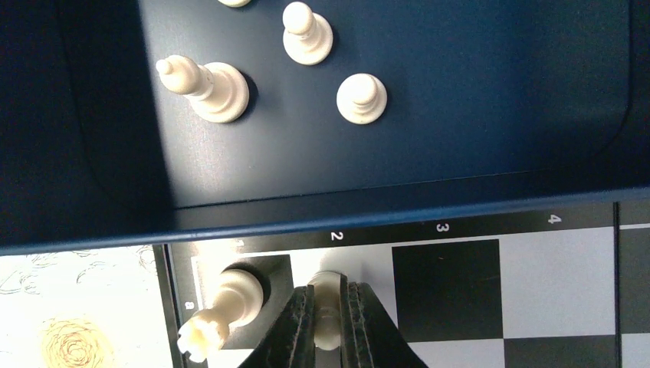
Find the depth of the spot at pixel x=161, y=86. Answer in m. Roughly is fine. Approximately 0.11 meters.
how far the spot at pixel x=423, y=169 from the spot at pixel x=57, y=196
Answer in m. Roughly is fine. Roughly 0.12 meters in a straight line.
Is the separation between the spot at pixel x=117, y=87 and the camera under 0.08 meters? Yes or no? no
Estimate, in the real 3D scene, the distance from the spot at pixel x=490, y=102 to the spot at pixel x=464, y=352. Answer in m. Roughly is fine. Just about 0.08 meters.
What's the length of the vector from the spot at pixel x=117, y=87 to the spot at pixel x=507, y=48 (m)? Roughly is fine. Somewhere around 0.13 meters.
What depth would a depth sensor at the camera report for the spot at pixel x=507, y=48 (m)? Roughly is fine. 0.10 meters, roughly.
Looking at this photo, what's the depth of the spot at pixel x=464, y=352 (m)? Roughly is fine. 0.10 meters, roughly.
